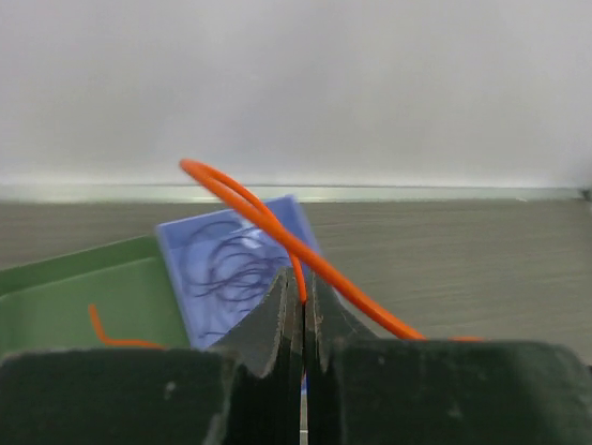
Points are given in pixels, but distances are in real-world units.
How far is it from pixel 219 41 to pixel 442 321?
1.480 feet

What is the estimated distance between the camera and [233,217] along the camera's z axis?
0.522 m

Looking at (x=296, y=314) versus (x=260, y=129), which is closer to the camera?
(x=296, y=314)

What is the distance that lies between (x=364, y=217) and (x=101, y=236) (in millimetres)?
360

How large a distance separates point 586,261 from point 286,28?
2.083 ft

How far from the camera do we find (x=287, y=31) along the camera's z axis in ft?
1.324

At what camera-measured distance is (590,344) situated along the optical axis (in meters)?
0.615

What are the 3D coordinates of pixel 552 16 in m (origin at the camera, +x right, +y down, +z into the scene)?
(0.268, -0.214, 0.425)

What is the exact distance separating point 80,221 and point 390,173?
0.442 m

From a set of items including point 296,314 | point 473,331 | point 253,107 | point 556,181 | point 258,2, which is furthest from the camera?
point 556,181

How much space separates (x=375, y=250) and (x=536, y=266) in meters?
0.282

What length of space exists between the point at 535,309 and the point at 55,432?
0.715 m

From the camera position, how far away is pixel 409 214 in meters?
0.652

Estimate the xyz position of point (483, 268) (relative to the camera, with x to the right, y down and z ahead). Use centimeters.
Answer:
(29.0, 7.1, 63.6)

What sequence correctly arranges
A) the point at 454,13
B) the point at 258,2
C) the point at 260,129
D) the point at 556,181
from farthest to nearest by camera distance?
the point at 556,181 → the point at 260,129 → the point at 454,13 → the point at 258,2

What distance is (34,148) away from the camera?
0.498m

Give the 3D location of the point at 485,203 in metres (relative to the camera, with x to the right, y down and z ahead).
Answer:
(0.322, -0.033, 0.701)

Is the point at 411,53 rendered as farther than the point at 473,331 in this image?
No

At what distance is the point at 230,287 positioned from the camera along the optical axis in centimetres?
52.8

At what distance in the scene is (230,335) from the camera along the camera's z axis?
0.287ft

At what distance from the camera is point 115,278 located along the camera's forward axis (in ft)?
1.661

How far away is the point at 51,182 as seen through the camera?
557 millimetres
